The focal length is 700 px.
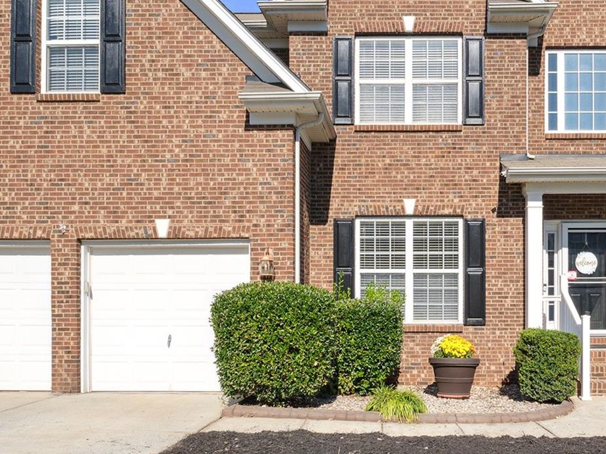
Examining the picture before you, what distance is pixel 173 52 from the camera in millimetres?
10942

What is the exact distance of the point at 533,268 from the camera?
11.0 metres

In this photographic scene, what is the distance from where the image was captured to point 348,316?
9.79m

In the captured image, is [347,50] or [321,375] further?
[347,50]

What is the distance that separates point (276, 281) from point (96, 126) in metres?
3.60

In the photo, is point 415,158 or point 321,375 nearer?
point 321,375

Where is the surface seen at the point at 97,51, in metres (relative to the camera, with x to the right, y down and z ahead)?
(-3.05, -2.65, 11.19)

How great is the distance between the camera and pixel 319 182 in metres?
12.1

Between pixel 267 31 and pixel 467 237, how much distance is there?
18.1ft

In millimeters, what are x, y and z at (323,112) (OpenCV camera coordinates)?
(335, -1729, 10654)

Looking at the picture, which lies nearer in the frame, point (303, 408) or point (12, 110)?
point (303, 408)

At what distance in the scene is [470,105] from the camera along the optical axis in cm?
1163

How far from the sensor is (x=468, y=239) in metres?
11.5

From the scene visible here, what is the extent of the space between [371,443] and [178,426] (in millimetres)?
2352

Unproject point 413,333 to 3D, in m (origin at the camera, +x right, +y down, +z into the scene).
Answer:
(1.87, 1.79, 11.49)

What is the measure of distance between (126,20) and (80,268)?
380 cm

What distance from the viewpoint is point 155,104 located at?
10.9 meters

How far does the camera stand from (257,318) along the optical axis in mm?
9106

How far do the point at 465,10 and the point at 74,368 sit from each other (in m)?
8.44

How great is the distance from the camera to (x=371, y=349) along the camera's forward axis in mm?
9915

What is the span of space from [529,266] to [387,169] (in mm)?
2888
